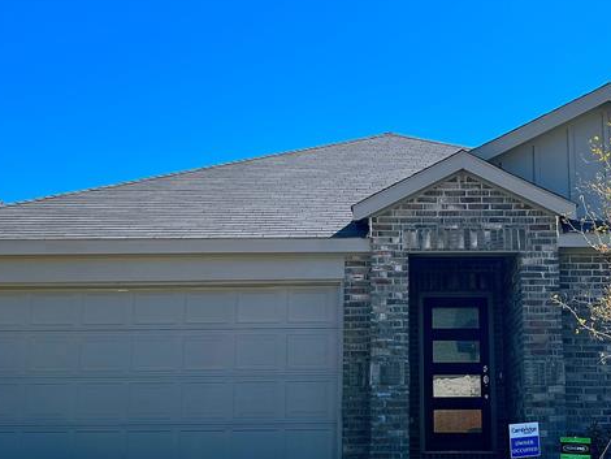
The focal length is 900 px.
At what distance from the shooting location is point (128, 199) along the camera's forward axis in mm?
14357

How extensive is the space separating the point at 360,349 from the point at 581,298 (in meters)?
2.96

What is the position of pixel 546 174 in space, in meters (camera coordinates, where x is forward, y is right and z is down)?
(12.37, 3.39, -0.76)

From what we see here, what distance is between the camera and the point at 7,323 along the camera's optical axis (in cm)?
1276

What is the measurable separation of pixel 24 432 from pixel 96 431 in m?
0.98

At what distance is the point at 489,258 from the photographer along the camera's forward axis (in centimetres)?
1332

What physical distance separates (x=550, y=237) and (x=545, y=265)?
0.39 m

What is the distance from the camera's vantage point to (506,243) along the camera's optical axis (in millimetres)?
11484

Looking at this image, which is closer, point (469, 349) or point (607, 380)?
point (607, 380)

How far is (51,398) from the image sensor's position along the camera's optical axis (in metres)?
12.5

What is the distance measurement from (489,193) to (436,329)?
302cm

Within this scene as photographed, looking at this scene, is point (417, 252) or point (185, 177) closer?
point (417, 252)

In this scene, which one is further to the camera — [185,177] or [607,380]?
[185,177]

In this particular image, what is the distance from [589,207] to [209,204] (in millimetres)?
5576

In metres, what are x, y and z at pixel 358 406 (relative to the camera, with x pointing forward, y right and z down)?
(11.62, 0.69, 2.27)

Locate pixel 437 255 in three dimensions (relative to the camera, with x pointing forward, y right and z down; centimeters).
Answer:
(1199, 178, 35)

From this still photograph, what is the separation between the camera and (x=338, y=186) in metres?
14.4

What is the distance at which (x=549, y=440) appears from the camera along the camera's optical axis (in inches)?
425

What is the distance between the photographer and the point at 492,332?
13579 mm

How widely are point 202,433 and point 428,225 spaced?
4.05 metres

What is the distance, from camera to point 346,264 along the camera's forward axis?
471 inches
